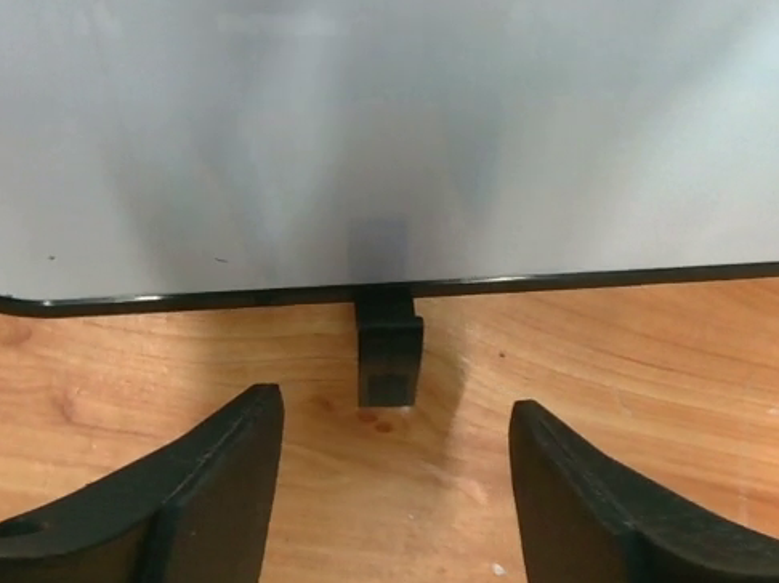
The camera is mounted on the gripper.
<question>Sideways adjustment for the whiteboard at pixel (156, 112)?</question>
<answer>32 millimetres left</answer>
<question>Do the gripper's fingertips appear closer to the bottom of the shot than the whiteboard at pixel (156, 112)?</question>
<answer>yes</answer>
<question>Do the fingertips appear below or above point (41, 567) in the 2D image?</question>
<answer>above</answer>
